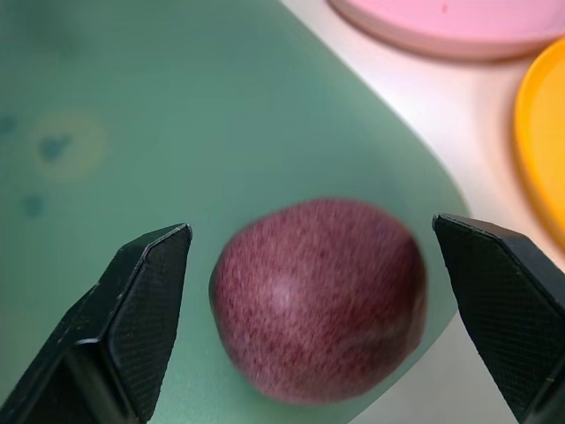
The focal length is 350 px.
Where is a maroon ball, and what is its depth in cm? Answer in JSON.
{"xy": [319, 284], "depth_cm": 8.8}
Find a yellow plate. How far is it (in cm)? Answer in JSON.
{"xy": [540, 102], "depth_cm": 18.5}
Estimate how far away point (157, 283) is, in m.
0.075
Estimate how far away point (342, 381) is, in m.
0.089
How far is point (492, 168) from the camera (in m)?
0.174
